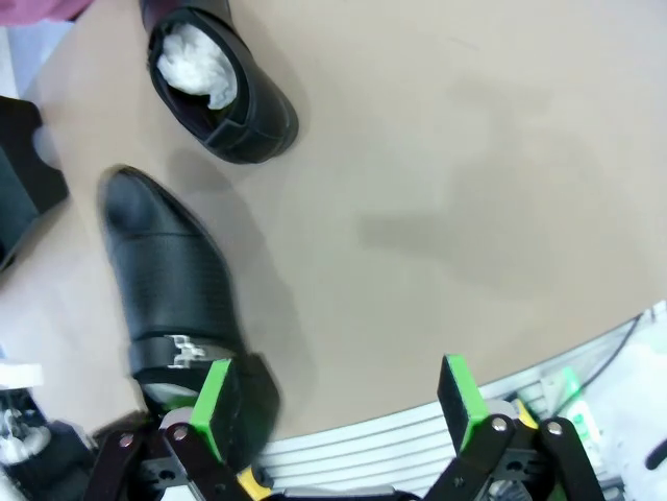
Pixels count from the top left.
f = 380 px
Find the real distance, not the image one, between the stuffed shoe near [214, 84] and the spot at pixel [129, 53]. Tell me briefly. It's about 0.168 m.
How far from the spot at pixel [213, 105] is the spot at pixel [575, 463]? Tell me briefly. ~0.322 m
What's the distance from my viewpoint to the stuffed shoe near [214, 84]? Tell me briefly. Maybe 0.271 m.
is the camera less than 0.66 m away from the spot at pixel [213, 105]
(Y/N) Y
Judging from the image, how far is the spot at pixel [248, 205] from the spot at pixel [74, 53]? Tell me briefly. Roughly 0.328 m.
